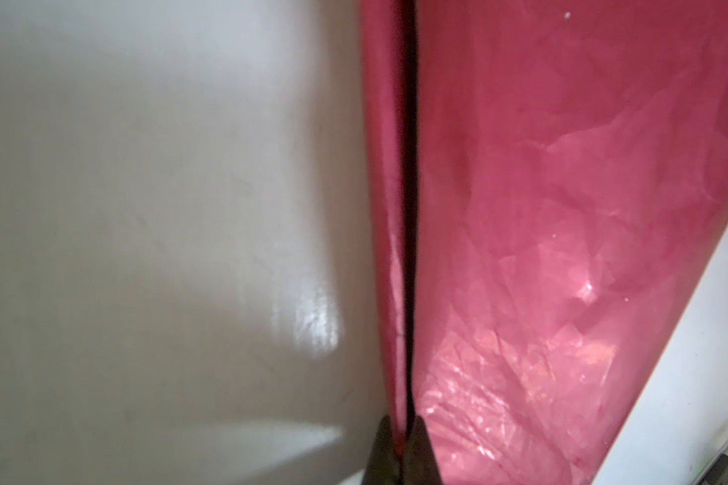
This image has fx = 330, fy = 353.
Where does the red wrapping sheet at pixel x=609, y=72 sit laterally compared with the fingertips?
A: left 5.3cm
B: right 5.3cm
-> B: right 5.3cm
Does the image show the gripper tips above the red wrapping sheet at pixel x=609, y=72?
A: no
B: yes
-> A: no
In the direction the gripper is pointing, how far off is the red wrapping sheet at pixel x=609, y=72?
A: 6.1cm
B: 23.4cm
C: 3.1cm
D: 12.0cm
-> C: 3.1cm
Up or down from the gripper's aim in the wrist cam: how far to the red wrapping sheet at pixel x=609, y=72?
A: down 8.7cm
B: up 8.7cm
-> B: up 8.7cm
